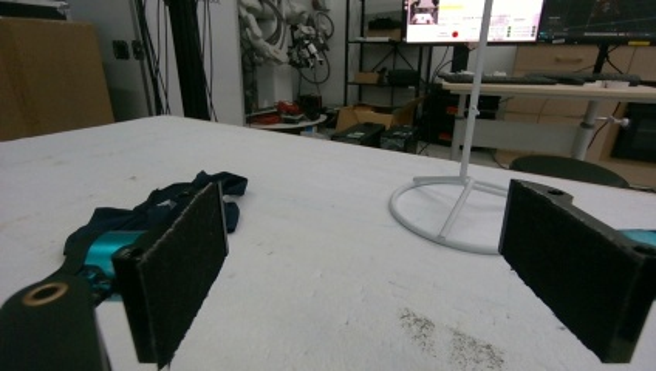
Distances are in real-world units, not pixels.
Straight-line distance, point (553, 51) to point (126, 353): 2.56 m.
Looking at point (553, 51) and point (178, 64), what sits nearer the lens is point (178, 64).
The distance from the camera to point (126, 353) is 0.16 m.
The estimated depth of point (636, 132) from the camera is 2.03 m.
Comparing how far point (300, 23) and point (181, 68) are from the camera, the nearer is point (181, 68).
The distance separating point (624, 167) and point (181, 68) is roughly 2.60 m.
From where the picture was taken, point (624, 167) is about 2.11 m away.
